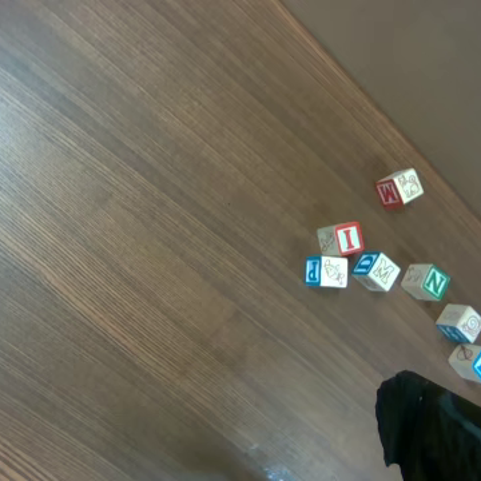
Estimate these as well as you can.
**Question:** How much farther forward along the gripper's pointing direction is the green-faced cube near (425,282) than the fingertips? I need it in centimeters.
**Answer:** Roughly 32.5 centimeters.

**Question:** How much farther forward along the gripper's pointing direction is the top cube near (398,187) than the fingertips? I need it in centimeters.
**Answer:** Roughly 36.8 centimeters.

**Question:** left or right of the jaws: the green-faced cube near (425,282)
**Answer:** Looks like right.

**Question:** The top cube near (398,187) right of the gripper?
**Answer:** Yes.

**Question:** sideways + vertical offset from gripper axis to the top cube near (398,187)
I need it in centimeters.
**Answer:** To center the top cube near (398,187) on the tool axis, the gripper moves 23.0 centimeters to the right and 7.8 centimeters down.

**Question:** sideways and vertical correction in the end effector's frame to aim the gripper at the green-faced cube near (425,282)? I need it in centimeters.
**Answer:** It's 25.9 centimeters to the right and 17.0 centimeters down in the gripper's frame.

